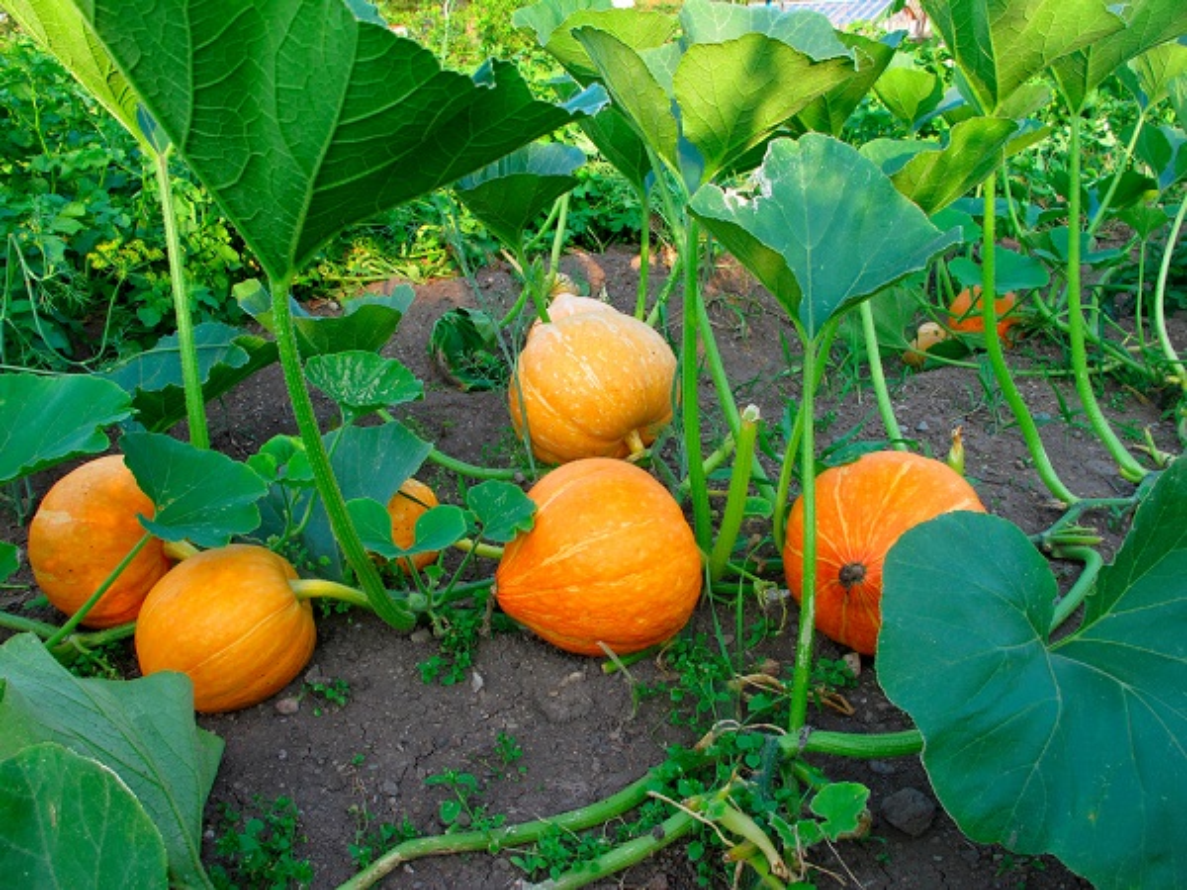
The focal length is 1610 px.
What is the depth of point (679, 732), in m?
1.576
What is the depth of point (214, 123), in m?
1.287
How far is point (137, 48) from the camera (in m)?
1.234
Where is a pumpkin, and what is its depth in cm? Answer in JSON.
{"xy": [602, 560], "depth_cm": 159.2}
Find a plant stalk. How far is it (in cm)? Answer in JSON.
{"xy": [808, 538], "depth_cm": 146.2}
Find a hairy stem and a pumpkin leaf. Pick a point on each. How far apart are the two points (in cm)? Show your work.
Hairy stem: at (325, 469), depth: about 146.5 cm
Pumpkin leaf: at (821, 228), depth: about 146.4 cm
Offset in the image plane: about 50.2 cm
Depth offset = 146.5 - 146.4 = 0.1 cm
Distance = sqrt(offset in the image plane^2 + depth offset^2) = sqrt(50.2^2 + 0.1^2) = 50.2 cm
